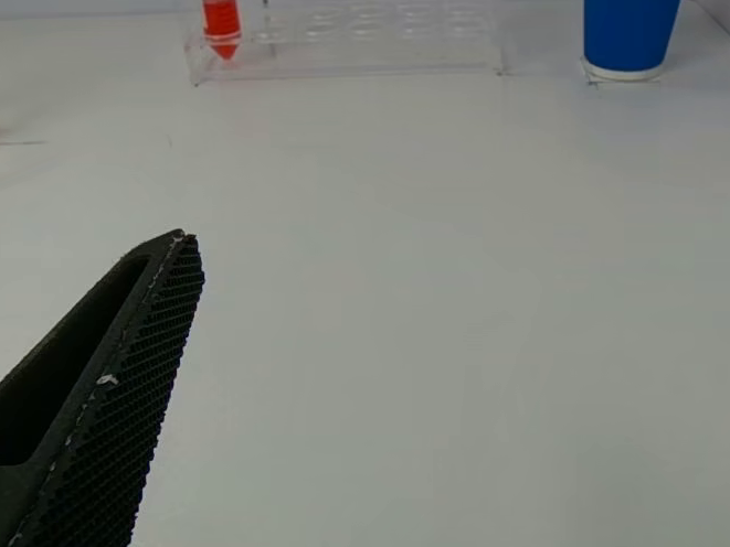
Taking pixel 668,417 as the reference, the red-pigment test tube at 220,9 is farther away by 0.271 metres.
The extra depth of pixel 313,117 over pixel 505,399 is 0.216 metres.
The camera sees pixel 684,504 at a depth of 0.236 metres.
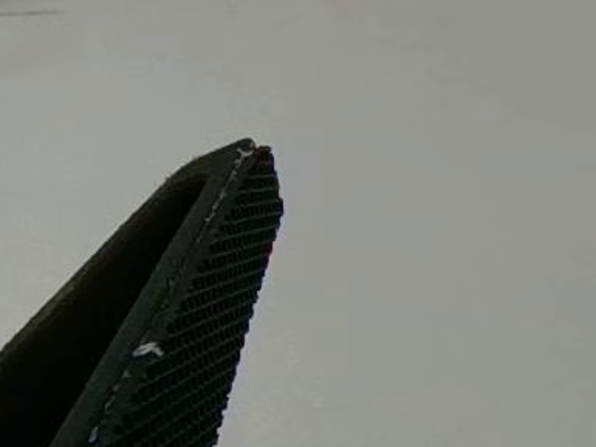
Taking pixel 62,396 as the reference, pixel 169,6 is farther away by 0.410 metres.
The extra depth of pixel 401,274 over pixel 112,274 is 0.219 metres.
The camera sees pixel 440,232 at a depth of 0.337 metres.
